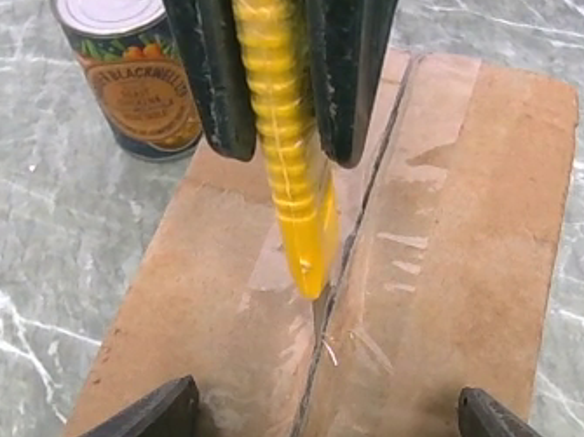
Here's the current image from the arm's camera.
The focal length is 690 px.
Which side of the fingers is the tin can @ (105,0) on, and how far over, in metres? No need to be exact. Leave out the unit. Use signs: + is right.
-0.14
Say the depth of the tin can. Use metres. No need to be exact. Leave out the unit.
0.38
